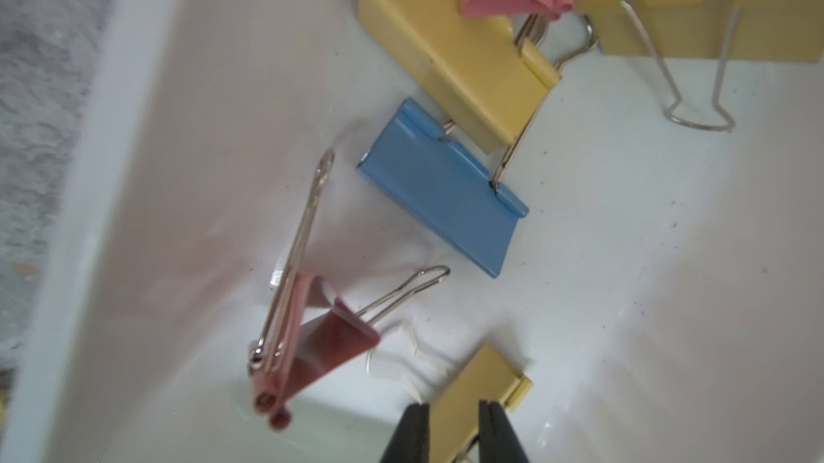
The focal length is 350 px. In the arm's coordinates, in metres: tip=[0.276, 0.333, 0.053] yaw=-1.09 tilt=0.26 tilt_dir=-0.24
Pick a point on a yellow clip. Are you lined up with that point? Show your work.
Yellow clip: pixel (475, 390)
Going straight down, the gripper lands at: (442, 339)
Gap right in the picture ≈ 0.012 m
Gap up in the picture ≈ -0.018 m
Picture right, in the arm's axes = (cos(yaw), sin(yaw)) = (cos(-1.09), sin(-1.09)) = (0.462, -0.887)
Picture up, in the arm's axes = (-sin(yaw), cos(yaw)) = (0.887, 0.462)
Move = gap right × picture right + gap up × picture up = 0.012 × (0.462, -0.887) + (-0.018) × (0.887, 0.462) = (-0.010, -0.019) m
Goal = tip + move = (0.276, 0.333) + (-0.010, -0.019) = (0.266, 0.314) m
Length of the move = √((-0.010)² + (-0.019)²) = 0.021 m
Lined up (within 0.02 m)? 0.021 ≥ 0.02, so no
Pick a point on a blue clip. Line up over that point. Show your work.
Blue clip: pixel (442, 186)
Going straight down, the gripper lands at: (442, 339)
Gap right in the picture ≈ -0.001 m
Gap up in the picture ≈ 0.057 m
Picture right, in the arm's axes = (cos(yaw), sin(yaw)) = (cos(-1.09), sin(-1.09)) = (0.462, -0.887)
Picture up, in the arm's axes = (-sin(yaw), cos(yaw)) = (0.887, 0.462)
Move = gap right × picture right + gap up × picture up = -0.001 × (0.462, -0.887) + 0.057 × (0.887, 0.462) = (0.050, 0.027) m
Goal = tip + move = (0.276, 0.333) + (0.050, 0.027) = (0.326, 0.360) m
Length of the move = √(0.050² + 0.027²) = 0.057 m
Lined up already (within 0.02 m)? 0.057 ≥ 0.02, so no
